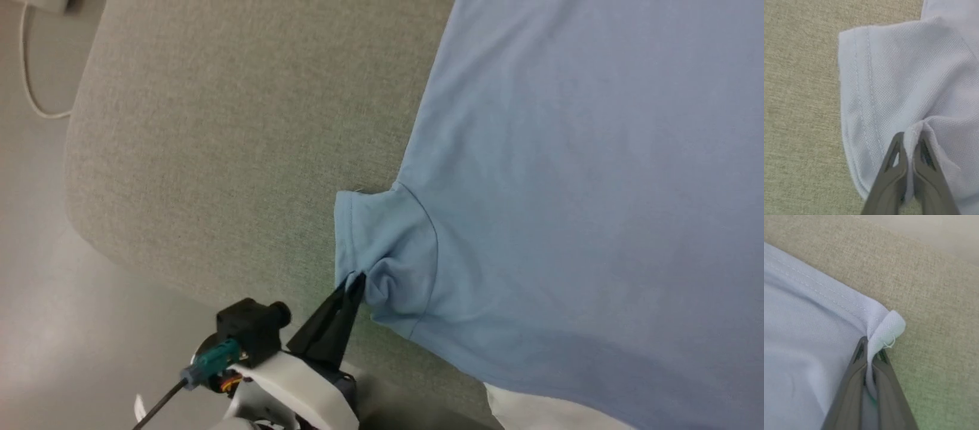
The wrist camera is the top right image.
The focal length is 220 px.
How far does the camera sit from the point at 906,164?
7.8 centimetres
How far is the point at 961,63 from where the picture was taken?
13.1 centimetres
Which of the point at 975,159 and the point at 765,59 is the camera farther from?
the point at 765,59
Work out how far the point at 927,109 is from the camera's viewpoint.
11.9 centimetres
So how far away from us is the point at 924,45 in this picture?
13.2 centimetres
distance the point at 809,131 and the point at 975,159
9.9 centimetres
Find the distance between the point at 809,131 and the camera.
13.6 centimetres
